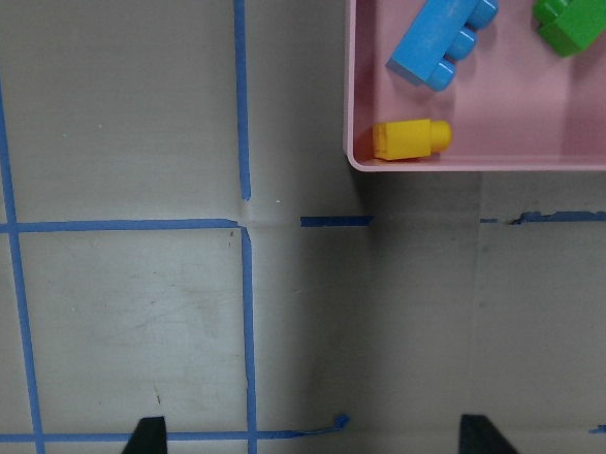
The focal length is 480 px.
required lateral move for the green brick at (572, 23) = right
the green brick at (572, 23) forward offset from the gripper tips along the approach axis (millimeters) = 279
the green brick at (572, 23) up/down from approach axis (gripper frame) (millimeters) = up by 228
